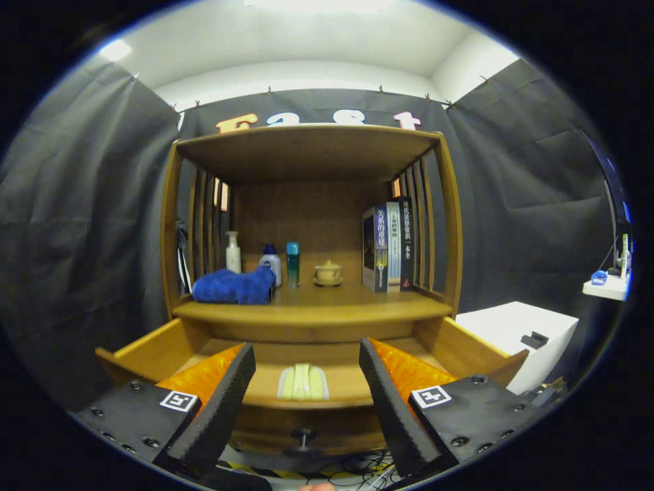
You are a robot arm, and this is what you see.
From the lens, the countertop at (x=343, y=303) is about 47.9 cm away.
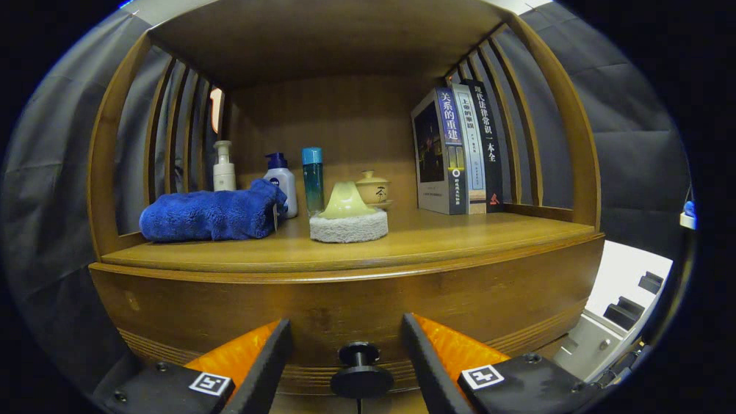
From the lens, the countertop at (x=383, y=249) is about 17.9 cm away.
